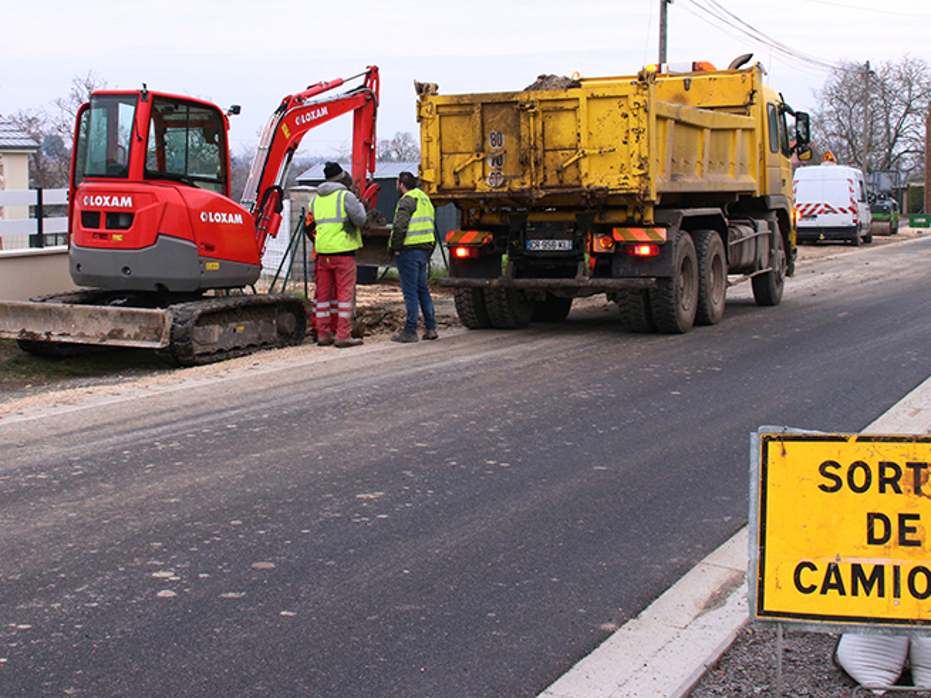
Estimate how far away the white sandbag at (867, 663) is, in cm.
351.4
